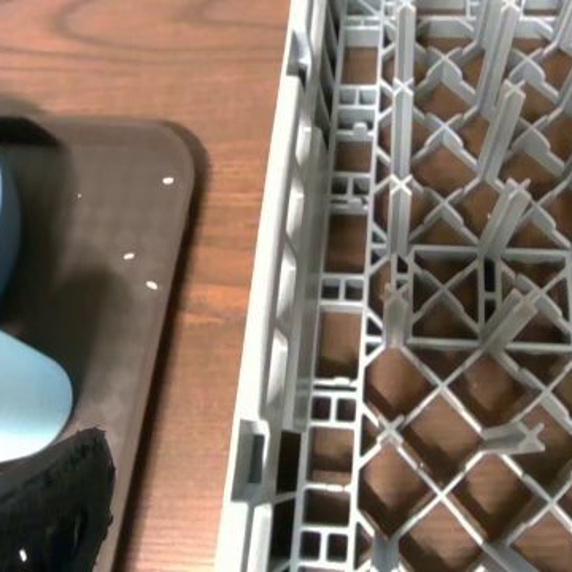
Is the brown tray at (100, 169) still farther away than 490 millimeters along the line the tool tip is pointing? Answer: No.
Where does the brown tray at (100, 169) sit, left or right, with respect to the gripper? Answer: Left.
